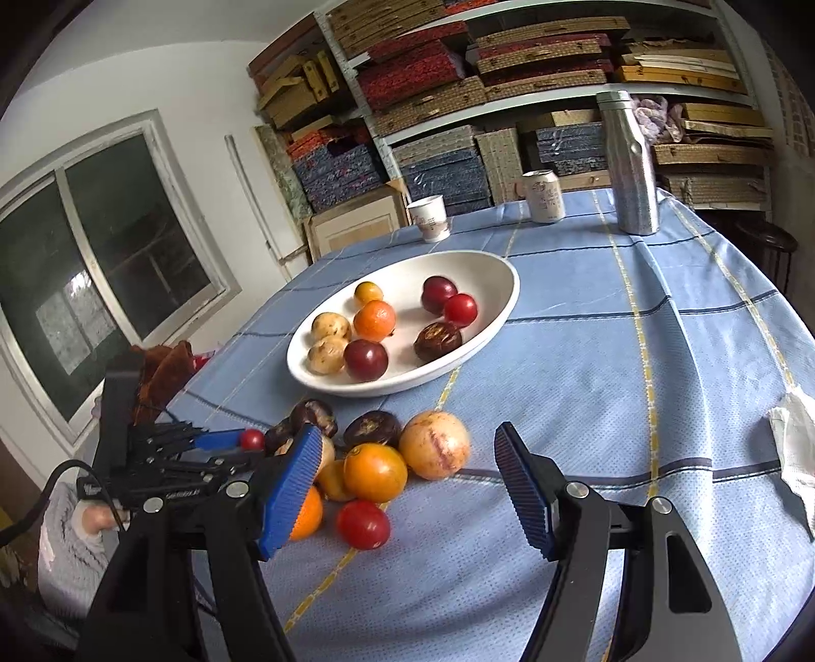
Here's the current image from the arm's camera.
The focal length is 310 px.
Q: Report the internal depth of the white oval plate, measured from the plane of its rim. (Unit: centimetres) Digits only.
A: 2.9
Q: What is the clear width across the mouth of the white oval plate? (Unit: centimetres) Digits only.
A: 24.7
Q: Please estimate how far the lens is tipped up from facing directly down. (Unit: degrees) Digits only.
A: 61
